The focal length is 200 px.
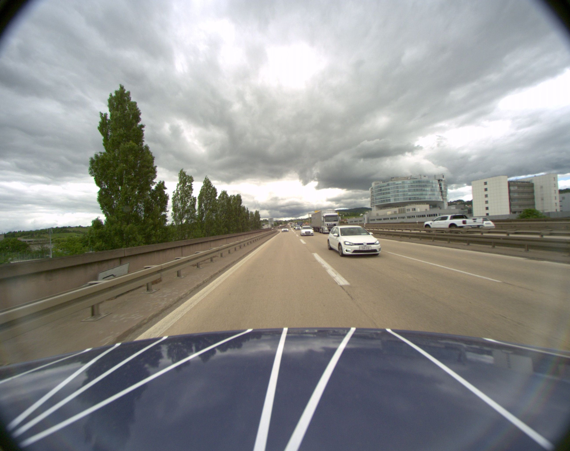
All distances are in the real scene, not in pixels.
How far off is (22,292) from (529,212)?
80.5 metres

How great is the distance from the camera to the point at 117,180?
1860cm

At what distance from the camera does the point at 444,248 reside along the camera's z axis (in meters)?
11.6

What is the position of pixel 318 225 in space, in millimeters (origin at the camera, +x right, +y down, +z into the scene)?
(6107, -379, 38329)

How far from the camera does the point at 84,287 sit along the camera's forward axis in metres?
4.23

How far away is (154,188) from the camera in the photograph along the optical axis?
20873mm

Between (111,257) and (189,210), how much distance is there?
12714 mm

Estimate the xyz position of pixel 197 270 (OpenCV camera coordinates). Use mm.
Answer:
(-3246, 1559, 7359)

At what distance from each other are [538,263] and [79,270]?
1348cm

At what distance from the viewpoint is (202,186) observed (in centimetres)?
4183

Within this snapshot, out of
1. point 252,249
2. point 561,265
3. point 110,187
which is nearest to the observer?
point 561,265

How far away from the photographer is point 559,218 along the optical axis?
18629 millimetres

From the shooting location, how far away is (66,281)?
3896mm

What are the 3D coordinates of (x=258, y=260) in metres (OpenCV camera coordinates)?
(-1.37, 1.62, 9.79)

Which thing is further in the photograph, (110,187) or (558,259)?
(110,187)

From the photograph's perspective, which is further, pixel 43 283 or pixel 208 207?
pixel 208 207

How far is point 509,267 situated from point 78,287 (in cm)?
1194

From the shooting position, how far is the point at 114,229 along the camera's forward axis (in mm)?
17608

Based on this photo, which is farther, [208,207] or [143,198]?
[208,207]

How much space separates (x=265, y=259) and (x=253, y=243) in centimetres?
952

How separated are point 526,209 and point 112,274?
7962 cm

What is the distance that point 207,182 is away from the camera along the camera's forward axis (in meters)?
40.9

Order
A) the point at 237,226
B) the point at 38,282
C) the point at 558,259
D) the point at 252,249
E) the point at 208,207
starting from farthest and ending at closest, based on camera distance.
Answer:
the point at 237,226, the point at 208,207, the point at 252,249, the point at 558,259, the point at 38,282
